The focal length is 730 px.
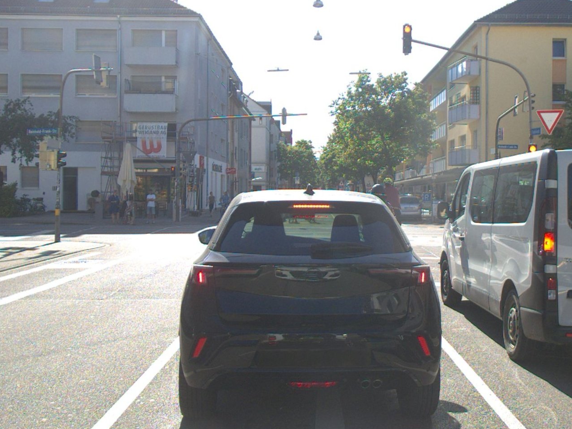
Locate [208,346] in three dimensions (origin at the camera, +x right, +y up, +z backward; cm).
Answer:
(-46, -75, -439)

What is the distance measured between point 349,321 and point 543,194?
279cm

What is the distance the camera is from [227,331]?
4584 millimetres

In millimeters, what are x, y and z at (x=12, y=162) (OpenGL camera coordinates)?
(-17469, 3190, -47602)

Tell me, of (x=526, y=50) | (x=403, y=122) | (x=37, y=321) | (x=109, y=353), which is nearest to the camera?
(x=109, y=353)

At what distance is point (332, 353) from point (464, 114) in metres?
44.7

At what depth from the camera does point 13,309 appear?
10156mm

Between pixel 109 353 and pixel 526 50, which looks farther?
pixel 526 50

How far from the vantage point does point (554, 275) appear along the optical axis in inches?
240

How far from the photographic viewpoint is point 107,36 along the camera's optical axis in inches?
1865

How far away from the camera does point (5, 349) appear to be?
7470 mm

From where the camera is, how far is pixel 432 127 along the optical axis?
187ft

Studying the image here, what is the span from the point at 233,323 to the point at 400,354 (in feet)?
3.50

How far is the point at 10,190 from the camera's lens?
133 feet

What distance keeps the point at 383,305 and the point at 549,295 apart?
85.3 inches

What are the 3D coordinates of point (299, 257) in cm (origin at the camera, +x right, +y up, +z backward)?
(9, -26, -463)

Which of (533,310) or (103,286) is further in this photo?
(103,286)

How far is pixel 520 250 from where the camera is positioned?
22.4ft

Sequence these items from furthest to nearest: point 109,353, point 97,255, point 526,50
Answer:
point 526,50 → point 97,255 → point 109,353

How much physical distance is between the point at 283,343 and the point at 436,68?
5998 cm

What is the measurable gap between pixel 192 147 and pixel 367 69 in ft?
54.9

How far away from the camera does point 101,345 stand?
7.47 metres

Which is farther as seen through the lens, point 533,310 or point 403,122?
point 403,122
